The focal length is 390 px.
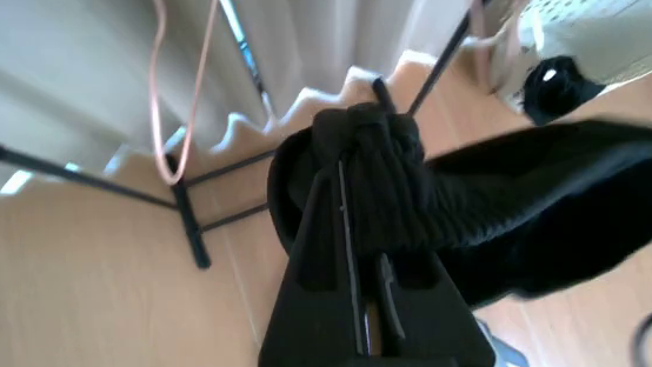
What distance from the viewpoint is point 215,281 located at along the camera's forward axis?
4.051ft

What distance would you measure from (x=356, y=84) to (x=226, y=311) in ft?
2.87

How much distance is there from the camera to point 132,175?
1.31 meters

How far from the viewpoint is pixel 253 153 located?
1.32 meters

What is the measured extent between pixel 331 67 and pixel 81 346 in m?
1.15

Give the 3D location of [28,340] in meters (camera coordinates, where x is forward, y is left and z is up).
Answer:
(1.188, 0.938, -0.497)

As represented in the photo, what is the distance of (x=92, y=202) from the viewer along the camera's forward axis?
50.81 inches

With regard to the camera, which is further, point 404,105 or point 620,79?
point 404,105

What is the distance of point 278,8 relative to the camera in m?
0.81

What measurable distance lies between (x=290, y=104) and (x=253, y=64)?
1.249ft

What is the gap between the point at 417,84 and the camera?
4.468 ft

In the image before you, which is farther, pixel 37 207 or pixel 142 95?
pixel 37 207

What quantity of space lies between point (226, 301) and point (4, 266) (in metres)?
0.74

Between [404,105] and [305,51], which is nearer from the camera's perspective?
[305,51]

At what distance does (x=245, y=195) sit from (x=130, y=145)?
0.41 meters

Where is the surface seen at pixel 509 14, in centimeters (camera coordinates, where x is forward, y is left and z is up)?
(120.1, -56.4, 52.2)

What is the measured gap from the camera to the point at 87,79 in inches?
32.35

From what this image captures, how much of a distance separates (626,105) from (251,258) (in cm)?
139.0

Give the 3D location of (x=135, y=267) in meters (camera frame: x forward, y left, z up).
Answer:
(1.242, 0.620, -0.274)

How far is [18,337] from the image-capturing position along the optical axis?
1190mm

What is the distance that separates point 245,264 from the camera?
124.7cm
